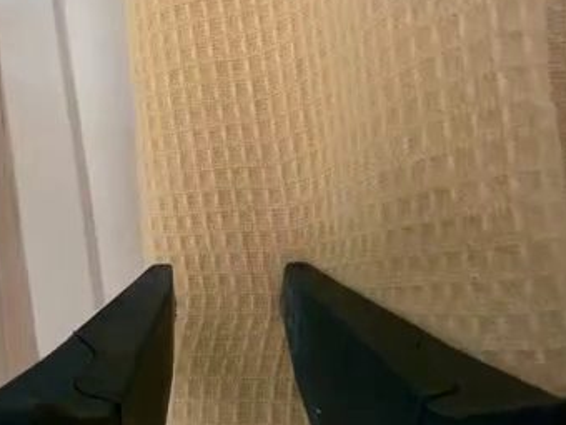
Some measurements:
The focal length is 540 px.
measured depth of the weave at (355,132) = 11 cm
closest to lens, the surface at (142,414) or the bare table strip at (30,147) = the surface at (142,414)
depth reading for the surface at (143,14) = 13 cm
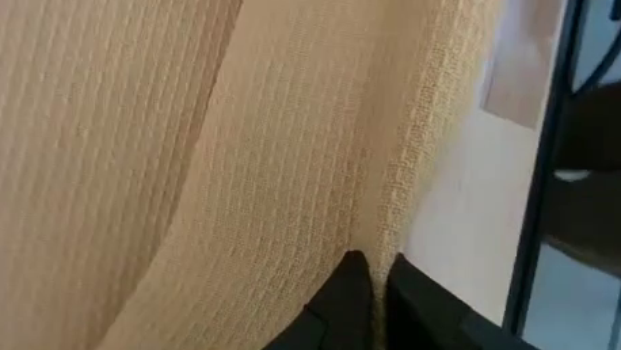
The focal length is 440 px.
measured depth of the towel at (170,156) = 15 cm
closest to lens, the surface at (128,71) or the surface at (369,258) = the surface at (369,258)
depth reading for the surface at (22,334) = 13 cm
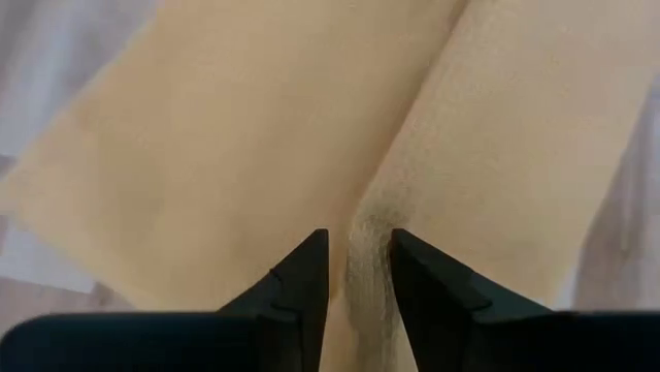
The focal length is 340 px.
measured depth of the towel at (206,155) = 14 cm
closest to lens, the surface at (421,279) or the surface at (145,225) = the surface at (421,279)
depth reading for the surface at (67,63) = 15 cm
